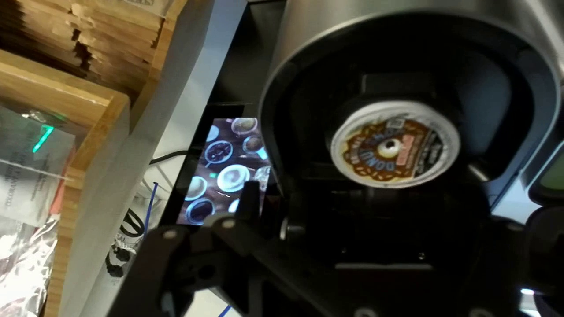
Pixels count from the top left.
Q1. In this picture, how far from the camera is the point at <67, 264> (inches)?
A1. 7.1

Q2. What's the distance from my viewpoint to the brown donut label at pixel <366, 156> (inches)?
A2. 5.6

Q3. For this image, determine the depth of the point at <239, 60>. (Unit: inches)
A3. 12.1

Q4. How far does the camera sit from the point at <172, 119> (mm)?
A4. 633

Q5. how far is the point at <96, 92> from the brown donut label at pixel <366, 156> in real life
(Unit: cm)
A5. 14.7

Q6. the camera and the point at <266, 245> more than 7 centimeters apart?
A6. Yes

